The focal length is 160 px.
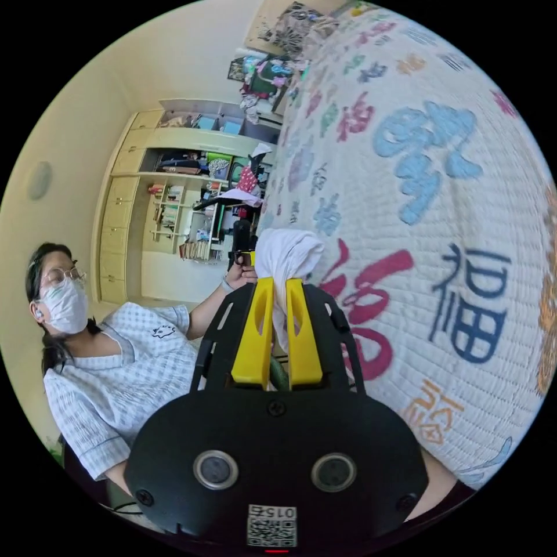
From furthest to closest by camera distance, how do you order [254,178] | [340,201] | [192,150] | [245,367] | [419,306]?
[192,150] > [254,178] > [340,201] > [419,306] > [245,367]

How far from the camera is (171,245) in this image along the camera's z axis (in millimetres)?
2198

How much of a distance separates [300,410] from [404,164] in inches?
8.33

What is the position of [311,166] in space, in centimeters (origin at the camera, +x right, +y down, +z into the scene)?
(7.2, -26.3, 31.1)

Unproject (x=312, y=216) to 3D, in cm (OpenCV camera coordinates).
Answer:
(6.4, -12.8, 29.6)

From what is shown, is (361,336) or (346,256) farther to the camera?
(346,256)

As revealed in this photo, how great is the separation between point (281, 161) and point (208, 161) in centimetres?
191.5

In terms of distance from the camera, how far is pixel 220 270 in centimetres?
249.3

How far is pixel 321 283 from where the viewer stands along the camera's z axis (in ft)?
0.825

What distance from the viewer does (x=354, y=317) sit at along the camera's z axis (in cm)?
17.6

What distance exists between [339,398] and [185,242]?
2497 mm

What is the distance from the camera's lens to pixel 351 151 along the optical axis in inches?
7.17

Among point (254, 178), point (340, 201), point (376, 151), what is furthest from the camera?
point (254, 178)

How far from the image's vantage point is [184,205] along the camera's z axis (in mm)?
2100

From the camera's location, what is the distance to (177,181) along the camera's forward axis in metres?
1.790

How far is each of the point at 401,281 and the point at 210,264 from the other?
2594 millimetres

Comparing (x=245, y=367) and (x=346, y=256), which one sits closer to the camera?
(x=245, y=367)

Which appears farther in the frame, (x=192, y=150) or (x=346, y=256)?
(x=192, y=150)

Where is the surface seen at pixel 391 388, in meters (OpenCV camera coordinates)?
(0.103, 0.096, 0.109)

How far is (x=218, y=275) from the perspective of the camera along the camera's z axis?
2.517 meters

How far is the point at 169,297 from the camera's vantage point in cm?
238.0

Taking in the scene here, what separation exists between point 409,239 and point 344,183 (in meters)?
0.141

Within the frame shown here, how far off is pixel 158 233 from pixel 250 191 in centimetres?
195.5
